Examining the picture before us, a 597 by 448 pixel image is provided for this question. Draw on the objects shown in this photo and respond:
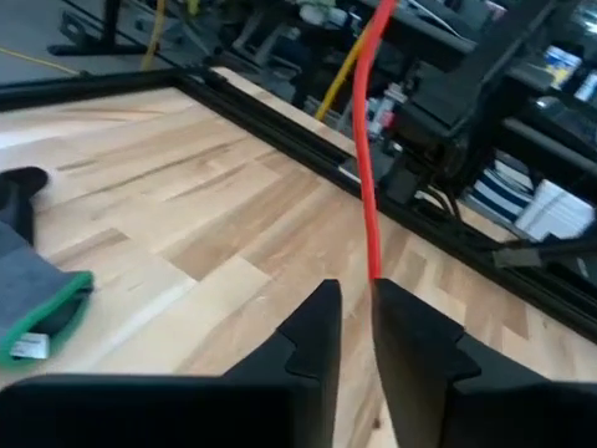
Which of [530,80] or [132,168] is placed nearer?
[132,168]

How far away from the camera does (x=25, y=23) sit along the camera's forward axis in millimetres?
2559

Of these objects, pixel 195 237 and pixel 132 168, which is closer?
pixel 195 237

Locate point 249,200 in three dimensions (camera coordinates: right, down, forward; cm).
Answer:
(-5.3, -2.5, 43.9)

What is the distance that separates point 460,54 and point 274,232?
0.618m

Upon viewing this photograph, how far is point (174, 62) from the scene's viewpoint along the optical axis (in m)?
2.942

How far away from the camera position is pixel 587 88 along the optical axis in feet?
8.613

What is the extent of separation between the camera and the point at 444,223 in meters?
0.530

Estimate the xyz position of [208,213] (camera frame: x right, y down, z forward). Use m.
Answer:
(-0.088, -0.010, 0.396)

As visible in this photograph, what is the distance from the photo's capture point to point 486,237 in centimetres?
53.6

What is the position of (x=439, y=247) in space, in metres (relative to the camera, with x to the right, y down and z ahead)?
(0.181, 0.030, 0.512)

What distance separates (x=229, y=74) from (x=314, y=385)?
74.2 centimetres

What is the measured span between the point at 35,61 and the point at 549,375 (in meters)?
2.687

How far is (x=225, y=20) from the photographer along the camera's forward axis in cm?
315.2

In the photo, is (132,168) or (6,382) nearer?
(6,382)

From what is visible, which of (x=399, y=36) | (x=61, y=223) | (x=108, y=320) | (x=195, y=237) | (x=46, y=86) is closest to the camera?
(x=108, y=320)

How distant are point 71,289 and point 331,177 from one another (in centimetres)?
36.5

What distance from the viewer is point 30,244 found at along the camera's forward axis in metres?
0.284

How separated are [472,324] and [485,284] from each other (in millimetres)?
93

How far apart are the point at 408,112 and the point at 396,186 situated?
95 mm

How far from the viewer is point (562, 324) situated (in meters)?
0.479

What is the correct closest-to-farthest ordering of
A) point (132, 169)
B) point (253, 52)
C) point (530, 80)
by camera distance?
point (132, 169) < point (530, 80) < point (253, 52)

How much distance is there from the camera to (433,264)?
0.477 metres
